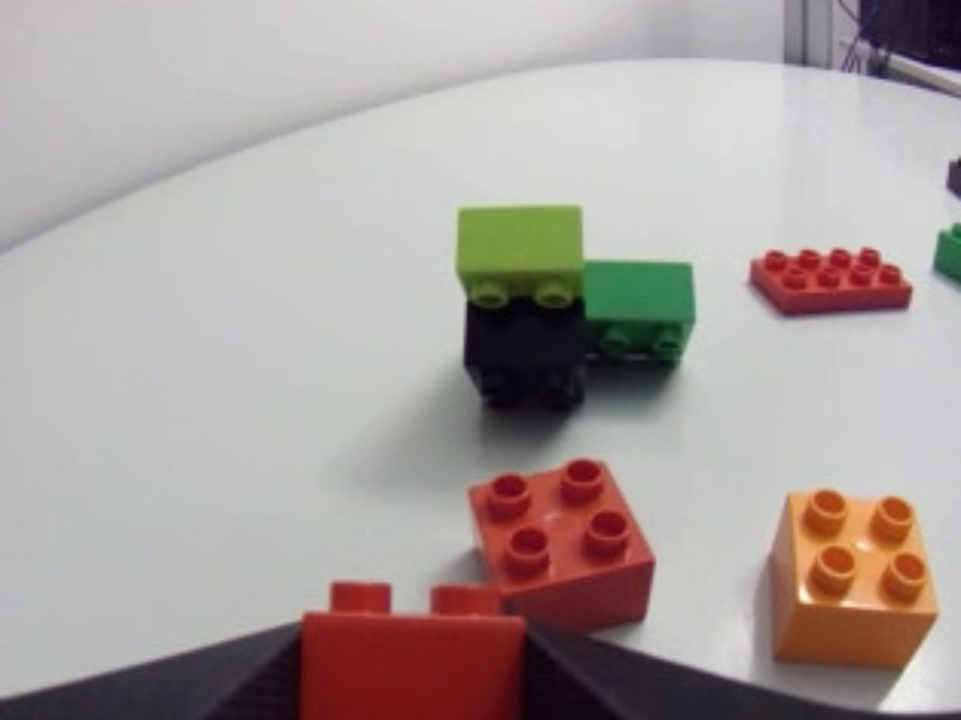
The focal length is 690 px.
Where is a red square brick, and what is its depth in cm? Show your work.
Location: (562, 541)
Endpoints: (483, 566), (642, 533)
Apparent size = √((642 − 483)² + (566 − 533)²) = 162 px
Physical size ≈ 3.1 cm
Depth = focal length × physical size / apparent size = 690 × 3.1 / 162 = 13.2 cm
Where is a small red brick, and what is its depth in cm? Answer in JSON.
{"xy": [413, 666], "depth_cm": 9.4}
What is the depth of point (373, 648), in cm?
9.5
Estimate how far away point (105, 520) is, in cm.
18.7
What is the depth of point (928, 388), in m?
0.178
